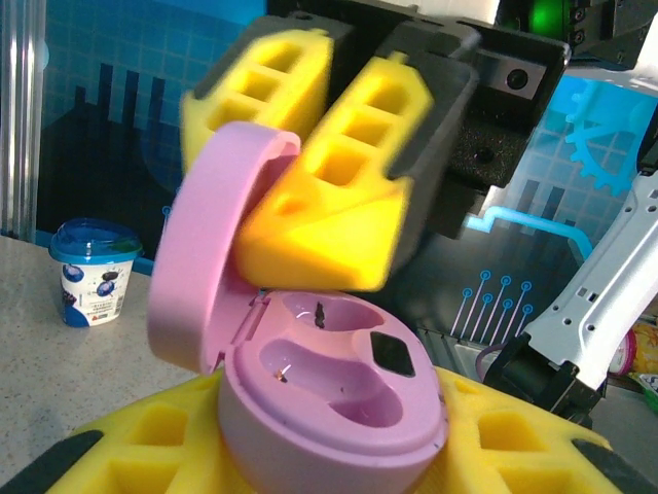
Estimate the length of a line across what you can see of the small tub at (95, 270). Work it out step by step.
Real span ≈ 13.2 cm
Edges: (69, 326), (103, 220)
Span in pixels = √((103 - 69)² + (326 - 220)²) = 111 px
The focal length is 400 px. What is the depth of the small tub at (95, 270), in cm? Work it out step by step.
Distance from the camera = focal length × real span / span in pixels = 400 × 13.2 / 111 = 47.6 cm
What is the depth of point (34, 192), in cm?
68.8
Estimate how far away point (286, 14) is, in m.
0.127
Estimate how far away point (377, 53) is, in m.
0.102
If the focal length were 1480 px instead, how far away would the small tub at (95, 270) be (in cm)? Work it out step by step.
Distance from the camera = focal length × real span / span in pixels = 1480 × 13.2 / 111 = 176.0 cm
